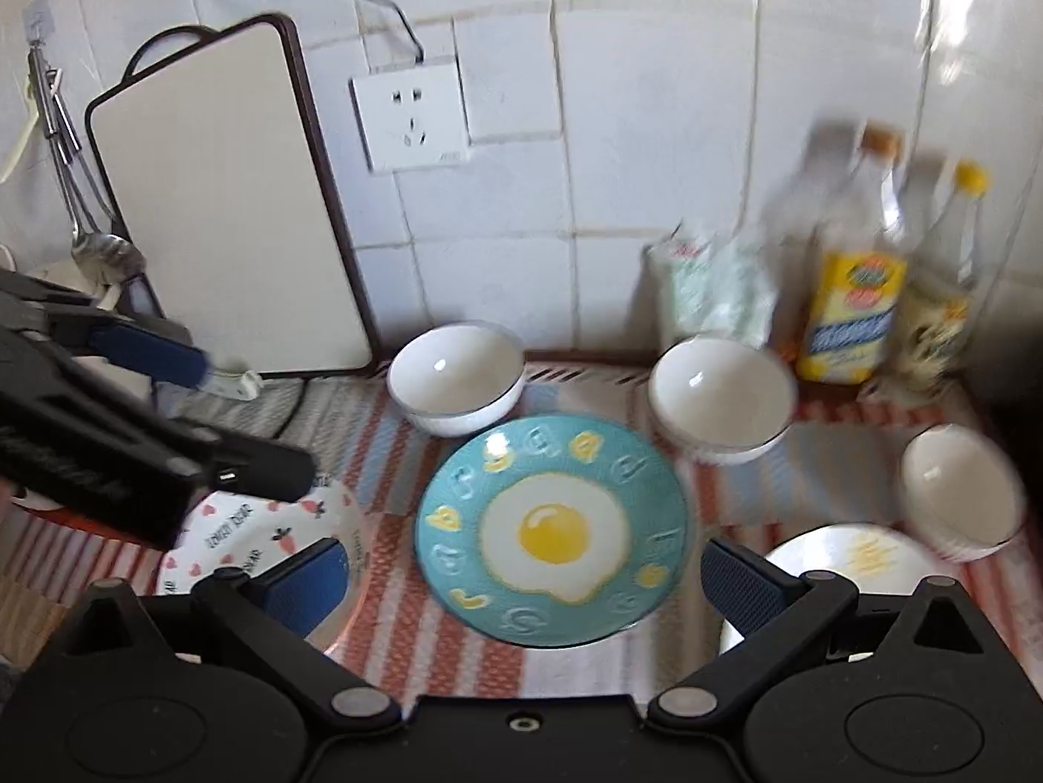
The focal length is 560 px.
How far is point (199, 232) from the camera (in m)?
0.456
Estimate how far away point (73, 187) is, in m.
0.413
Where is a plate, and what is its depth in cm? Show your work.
Location: (553, 530)
Edges: (416, 531), (689, 531)
Apparent span = 689 − 416 = 273 px
Physical span ≈ 19.5 cm
Depth = focal length × physical span / apparent span = 560 × 19.5 / 273 = 40.0 cm
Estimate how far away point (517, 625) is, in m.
0.349
